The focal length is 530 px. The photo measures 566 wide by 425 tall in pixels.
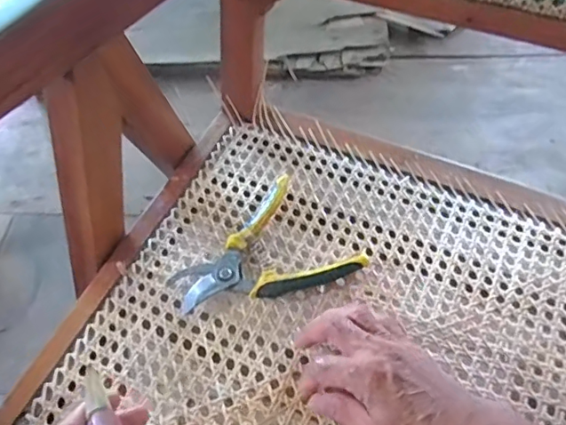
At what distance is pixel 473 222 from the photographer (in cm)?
57.1

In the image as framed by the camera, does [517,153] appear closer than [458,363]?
No

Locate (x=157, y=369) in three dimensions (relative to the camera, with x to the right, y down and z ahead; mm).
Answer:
(-113, 142, 477)

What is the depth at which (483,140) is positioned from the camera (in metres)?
1.266

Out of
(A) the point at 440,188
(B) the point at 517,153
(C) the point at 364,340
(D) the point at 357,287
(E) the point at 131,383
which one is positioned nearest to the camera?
(C) the point at 364,340

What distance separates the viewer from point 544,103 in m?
1.265

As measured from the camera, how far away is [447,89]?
140.1 cm

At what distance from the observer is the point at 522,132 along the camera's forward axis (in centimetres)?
123.4

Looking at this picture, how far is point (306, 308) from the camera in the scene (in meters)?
0.513

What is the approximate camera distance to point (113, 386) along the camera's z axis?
46.9 centimetres

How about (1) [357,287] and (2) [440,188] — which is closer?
(1) [357,287]

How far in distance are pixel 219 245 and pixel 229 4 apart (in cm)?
26.2

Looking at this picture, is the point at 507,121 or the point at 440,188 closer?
the point at 440,188

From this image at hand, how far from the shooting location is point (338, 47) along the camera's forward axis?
1.413 metres

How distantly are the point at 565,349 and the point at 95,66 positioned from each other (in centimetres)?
48.6

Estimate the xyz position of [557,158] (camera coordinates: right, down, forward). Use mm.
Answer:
(624, -122, 1196)

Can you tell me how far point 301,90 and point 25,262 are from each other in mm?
759

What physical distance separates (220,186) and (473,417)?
1.157ft

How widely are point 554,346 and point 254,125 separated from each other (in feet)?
1.320

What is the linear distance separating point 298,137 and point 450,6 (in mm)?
232

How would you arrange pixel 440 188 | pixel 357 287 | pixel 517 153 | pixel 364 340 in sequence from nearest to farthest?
pixel 364 340, pixel 357 287, pixel 440 188, pixel 517 153

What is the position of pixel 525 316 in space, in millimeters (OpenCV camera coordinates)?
(232, 100, 503)

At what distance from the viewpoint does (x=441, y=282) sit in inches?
20.74
